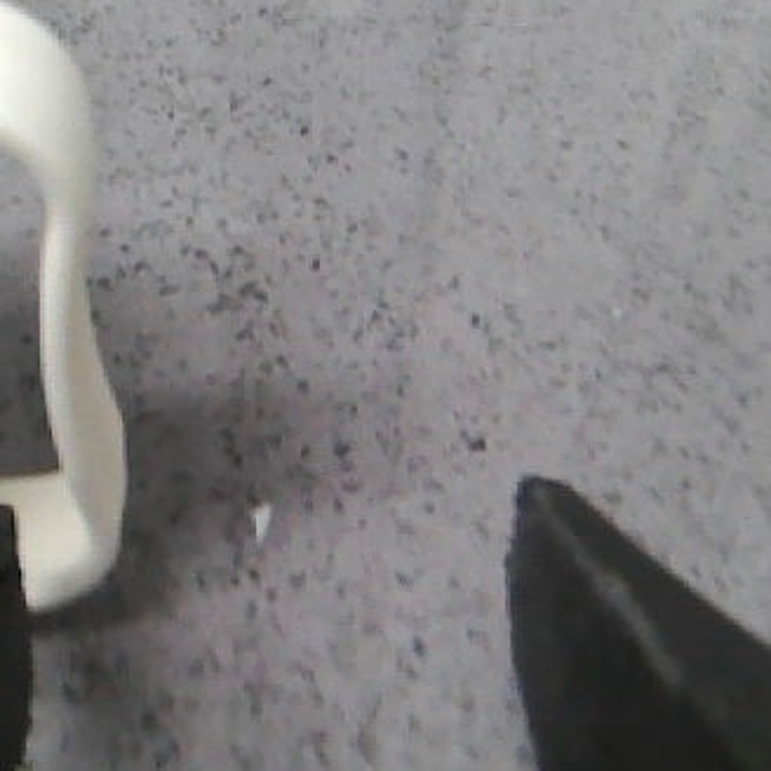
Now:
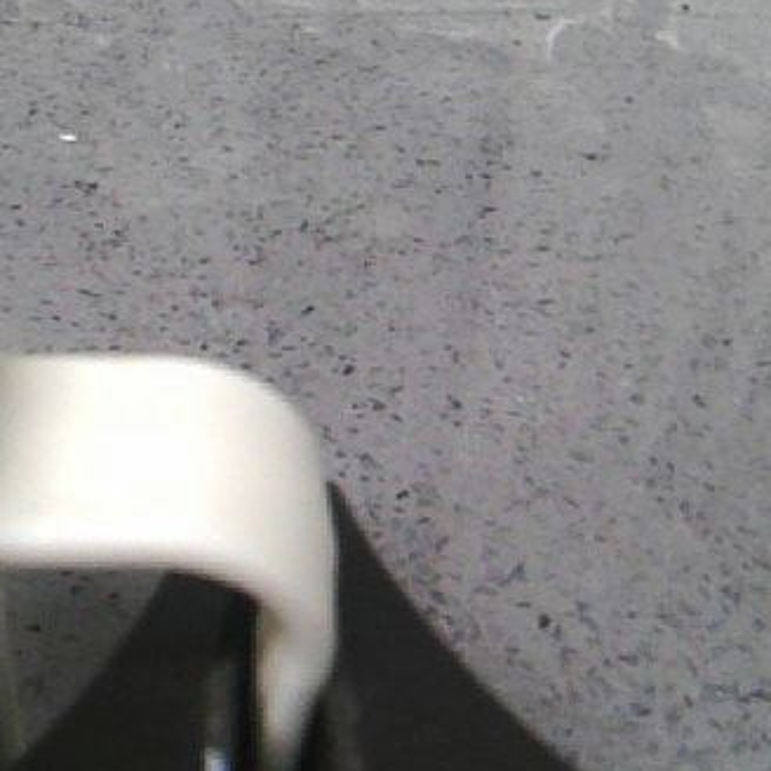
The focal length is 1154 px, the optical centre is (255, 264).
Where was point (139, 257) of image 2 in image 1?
[108, 41]
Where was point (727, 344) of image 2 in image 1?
[651, 97]
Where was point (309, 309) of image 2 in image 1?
[267, 81]
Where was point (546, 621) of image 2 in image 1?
[476, 320]
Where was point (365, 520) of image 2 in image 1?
[318, 249]
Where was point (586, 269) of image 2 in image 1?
[526, 40]
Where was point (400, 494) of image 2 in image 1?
[350, 228]
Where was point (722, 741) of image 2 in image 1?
[627, 403]
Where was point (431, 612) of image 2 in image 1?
[376, 316]
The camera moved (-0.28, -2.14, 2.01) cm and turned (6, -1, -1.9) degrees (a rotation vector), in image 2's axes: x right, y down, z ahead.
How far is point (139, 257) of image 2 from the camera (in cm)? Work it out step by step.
In image 1: (108, 41)
Lens distortion: small
Corrected for the turn = (108, 41) rotated by (-6, 1, 1.9) degrees = (136, 160)
Parallax in y = 160 - 257 = -97 px
Pixels from centre = 160 - 264 = -104 px
Depth = (focal length × move down - pixels from centre × move ahead) / parallax = (1154 × (-2.14) - (-104) × 2.01) / (-97) = (-2469.56 - (-209.04)) / (-97) = -2260.52 / (-97) = 23.3 cm
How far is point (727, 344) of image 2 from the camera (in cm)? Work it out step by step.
In image 1: (651, 97)
Lens distortion: small
Corrected for the turn = (651, 97) rotated by (-6, 1, 1.9) degrees = (673, 232)
Parallax in y = 232 - 344 = -112 px
Pixels from centre = 232 - 264 = -32 px
Depth = (focal length × move down - pixels from centre × move ahead) / parallax = (1154 × (-2.14) - (-32) × 2.01) / (-112) = (-2469.56 - (-64.32)) / (-112) = -2405.24 / (-112) = 21.5 cm
